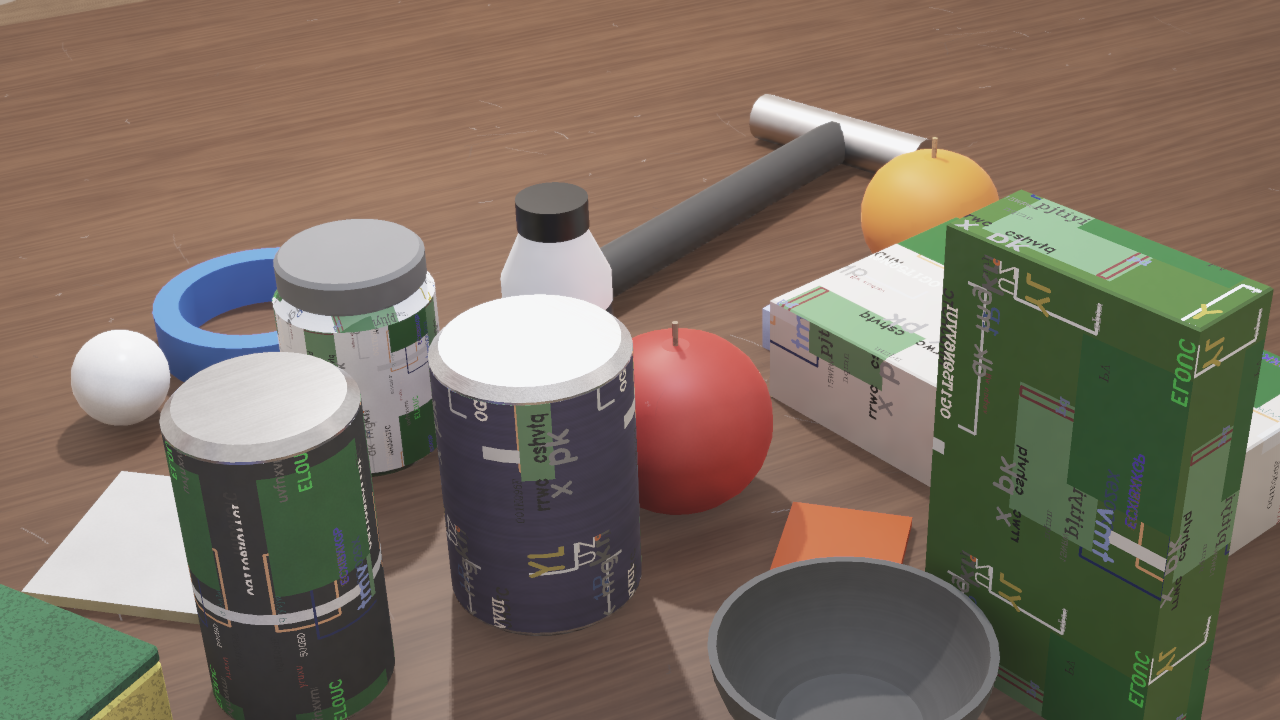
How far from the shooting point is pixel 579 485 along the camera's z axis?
641mm

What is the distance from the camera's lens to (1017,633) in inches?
24.51

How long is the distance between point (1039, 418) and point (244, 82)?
0.728 meters

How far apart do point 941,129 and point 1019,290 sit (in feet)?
1.698

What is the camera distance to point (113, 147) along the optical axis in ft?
3.544

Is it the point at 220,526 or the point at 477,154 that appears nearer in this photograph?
the point at 220,526

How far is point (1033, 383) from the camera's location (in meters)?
0.573

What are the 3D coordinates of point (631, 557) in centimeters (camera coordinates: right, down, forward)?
(-0.3, 7.4, 67.9)

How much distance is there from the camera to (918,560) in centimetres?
70.8

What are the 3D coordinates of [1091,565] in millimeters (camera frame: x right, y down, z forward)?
(146, 66, 583)

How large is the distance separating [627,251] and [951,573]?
0.307 m

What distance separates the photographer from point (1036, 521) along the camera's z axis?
1.952ft

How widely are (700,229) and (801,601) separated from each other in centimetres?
31.8

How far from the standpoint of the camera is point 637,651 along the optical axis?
0.667 meters

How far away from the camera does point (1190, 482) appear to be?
1.795 feet

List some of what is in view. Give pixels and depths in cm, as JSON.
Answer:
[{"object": "can", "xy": [281, 536], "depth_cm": 58.6}]

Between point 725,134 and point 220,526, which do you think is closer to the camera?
point 220,526
